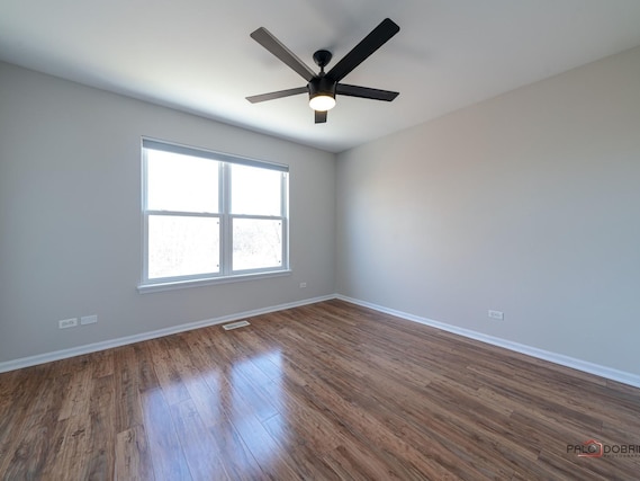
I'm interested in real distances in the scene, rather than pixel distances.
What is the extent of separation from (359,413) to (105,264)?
2922mm

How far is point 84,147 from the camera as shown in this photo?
2.58 metres

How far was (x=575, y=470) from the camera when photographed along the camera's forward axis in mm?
1402

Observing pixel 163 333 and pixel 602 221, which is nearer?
pixel 602 221

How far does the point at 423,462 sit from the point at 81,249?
3.45 m

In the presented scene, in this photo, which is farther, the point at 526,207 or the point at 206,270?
the point at 206,270

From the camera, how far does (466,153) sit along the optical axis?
3150 mm

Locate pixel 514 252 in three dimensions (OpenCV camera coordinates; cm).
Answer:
(210, 13, 280)

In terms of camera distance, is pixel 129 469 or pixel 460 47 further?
pixel 460 47

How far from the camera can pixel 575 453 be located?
151 cm

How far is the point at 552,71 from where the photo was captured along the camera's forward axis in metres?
2.45

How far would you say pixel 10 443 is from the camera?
58.3 inches

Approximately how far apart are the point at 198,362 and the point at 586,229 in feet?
12.7

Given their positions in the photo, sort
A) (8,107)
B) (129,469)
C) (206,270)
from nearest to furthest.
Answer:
1. (129,469)
2. (8,107)
3. (206,270)

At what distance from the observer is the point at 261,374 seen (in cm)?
228

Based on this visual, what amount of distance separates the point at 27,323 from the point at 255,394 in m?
2.30

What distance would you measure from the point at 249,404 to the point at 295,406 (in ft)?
1.14

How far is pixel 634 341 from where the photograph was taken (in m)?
2.18

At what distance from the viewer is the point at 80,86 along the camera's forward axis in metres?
2.56

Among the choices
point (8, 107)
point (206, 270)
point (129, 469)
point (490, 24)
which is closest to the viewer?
point (129, 469)

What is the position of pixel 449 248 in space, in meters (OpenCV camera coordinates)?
(1.67, 0.10, 3.33)

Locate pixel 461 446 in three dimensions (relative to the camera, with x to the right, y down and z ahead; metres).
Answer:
(0.84, 1.23, 1.54)

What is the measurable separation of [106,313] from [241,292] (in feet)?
5.08
